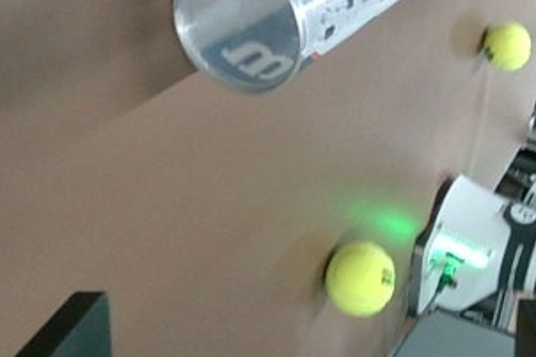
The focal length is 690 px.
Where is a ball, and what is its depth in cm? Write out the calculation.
Position in the image: (361, 269)
Edges: (360, 242), (360, 315)
Size in pixels = 315 - 242 = 73 px
Actual size ~ 6.7 cm
Distance from the camera = focal length * actual size / size in pixels = 690 * 6.7 / 73 = 63.3 cm
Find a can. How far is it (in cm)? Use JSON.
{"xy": [267, 2], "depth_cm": 32.9}
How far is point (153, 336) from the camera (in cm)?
41.2
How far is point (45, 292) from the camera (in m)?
0.318
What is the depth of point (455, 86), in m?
0.912
